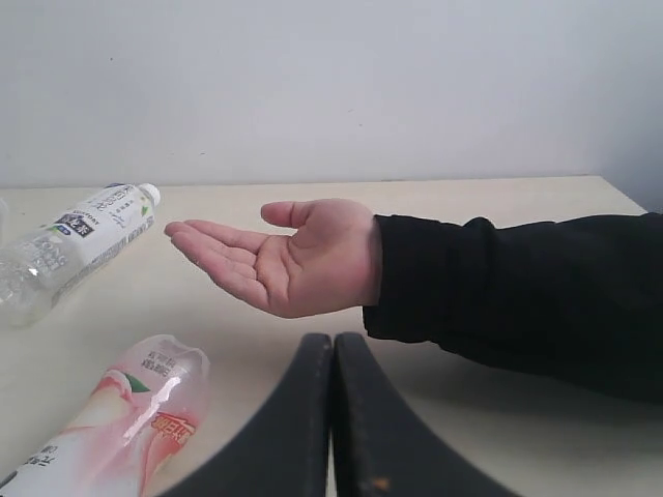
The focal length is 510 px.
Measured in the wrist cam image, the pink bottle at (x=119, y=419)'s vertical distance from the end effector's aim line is 0.111 m down.
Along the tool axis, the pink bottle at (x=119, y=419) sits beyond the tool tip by 0.113 m.
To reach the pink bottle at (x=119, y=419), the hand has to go left.
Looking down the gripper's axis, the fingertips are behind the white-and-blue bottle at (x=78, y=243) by 0.324 m.
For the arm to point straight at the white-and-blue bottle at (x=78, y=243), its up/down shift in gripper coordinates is 0.098 m down.
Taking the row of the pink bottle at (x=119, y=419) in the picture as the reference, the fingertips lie above it.
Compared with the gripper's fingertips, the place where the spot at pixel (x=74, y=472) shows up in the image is lower.
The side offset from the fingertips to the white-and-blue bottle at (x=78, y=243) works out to 0.219 m left.
